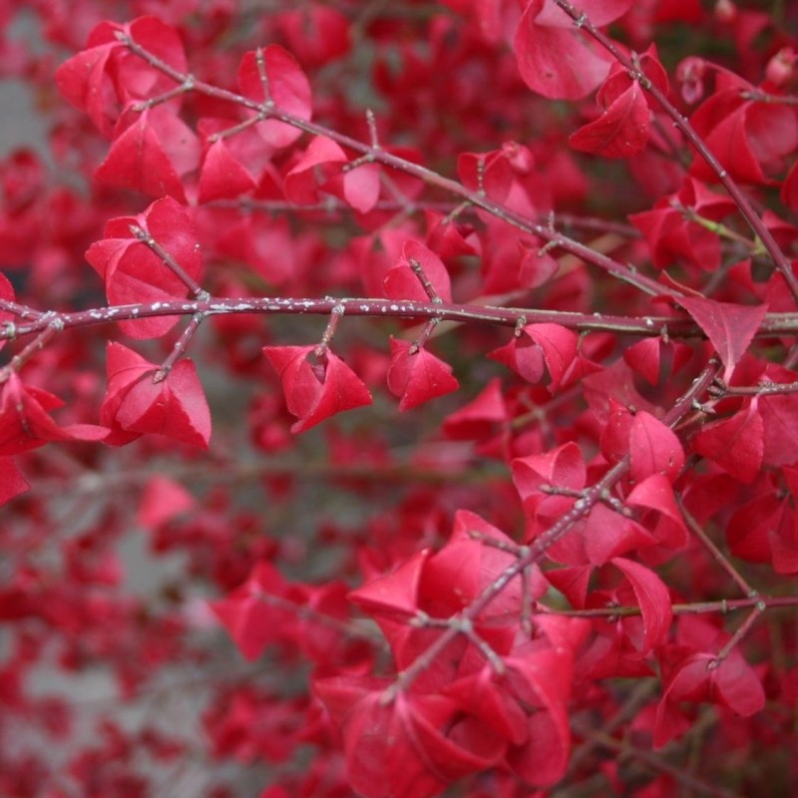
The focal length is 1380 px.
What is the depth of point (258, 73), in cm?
50.7
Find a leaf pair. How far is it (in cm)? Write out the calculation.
Location: (146, 264)
Edges: (130, 335), (164, 198)
Size in pixels = √((164 − 130)² + (335 − 198)²) = 141 px
True size ≈ 4.5 cm
Distance = focal length × true size / size in pixels = 1380 × 4.5 / 141 = 44.0 cm
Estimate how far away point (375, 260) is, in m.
0.577
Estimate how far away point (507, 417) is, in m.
0.562
